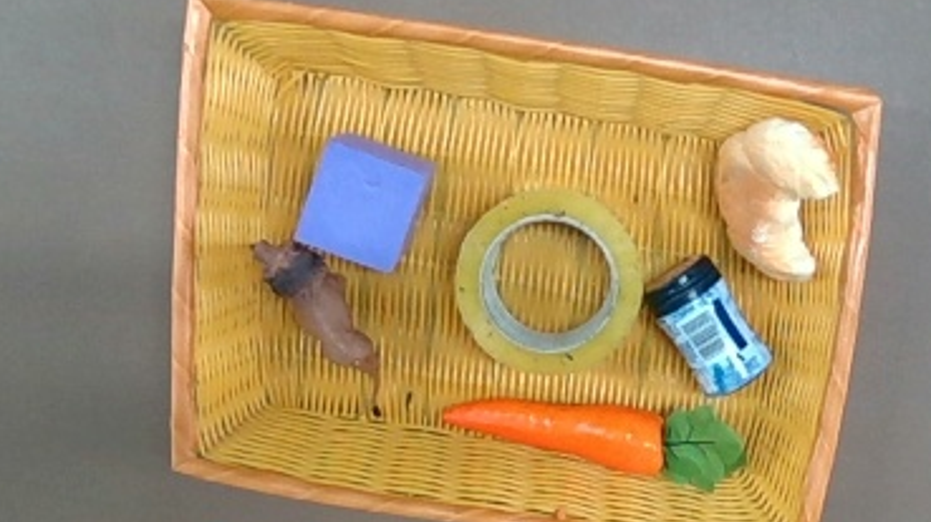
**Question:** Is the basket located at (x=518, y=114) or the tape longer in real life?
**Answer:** the basket

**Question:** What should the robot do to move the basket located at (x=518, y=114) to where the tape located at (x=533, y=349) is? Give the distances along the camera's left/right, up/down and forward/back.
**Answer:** right by 10 mm, then down by 145 mm, then back by 3 mm

